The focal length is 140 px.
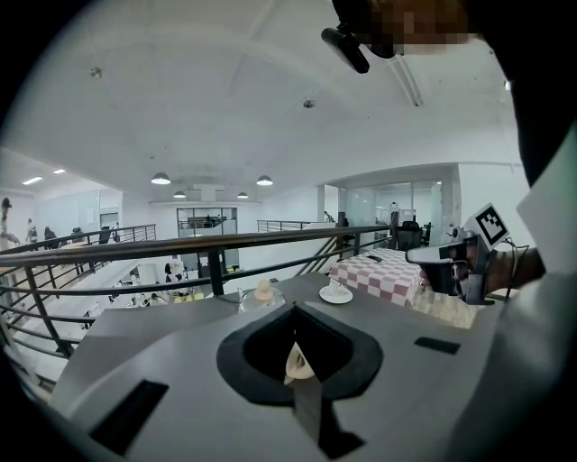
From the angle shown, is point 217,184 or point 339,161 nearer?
point 339,161

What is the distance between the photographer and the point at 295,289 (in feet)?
2.210

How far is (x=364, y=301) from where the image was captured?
0.529 metres

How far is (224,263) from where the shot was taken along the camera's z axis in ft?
23.878

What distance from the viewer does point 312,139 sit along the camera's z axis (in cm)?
363.1

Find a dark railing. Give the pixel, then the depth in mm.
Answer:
[181,253], 553 mm

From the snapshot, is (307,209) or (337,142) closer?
(337,142)

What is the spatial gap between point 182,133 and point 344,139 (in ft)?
14.043

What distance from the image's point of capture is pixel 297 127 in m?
3.137

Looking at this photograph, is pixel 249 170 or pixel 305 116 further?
pixel 249 170

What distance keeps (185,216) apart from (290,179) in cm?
519.2

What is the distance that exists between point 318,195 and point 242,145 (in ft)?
9.663

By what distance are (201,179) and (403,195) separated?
7.888 metres

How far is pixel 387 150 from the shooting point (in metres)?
2.242

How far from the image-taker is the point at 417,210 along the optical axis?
3401 millimetres

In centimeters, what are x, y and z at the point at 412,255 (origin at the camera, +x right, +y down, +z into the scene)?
(20.7, 3.9, 18.7)

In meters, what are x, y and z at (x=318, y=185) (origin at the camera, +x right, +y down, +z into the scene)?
(0.882, -1.553, 4.262)

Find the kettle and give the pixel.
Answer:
(264,293)

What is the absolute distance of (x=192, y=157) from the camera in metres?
3.737
